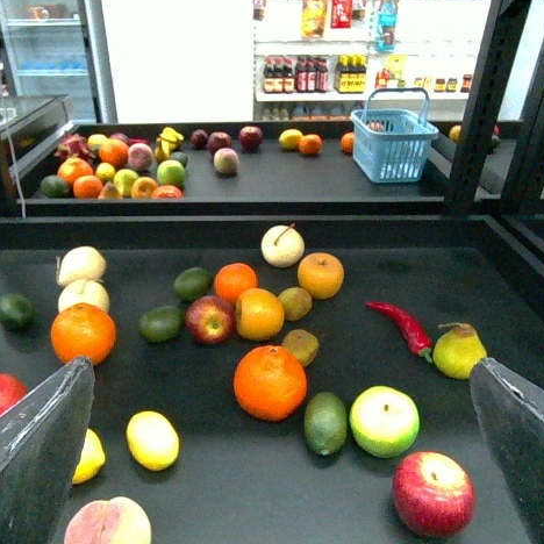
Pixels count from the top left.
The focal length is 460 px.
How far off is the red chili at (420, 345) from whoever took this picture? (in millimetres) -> 730 mm
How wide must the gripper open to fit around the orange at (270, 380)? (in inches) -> 3.9 in
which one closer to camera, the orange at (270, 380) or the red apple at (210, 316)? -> the orange
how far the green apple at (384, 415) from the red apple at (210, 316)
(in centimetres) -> 31.0 cm
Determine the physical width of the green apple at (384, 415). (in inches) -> 3.3 in
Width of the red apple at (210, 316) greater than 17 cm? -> no
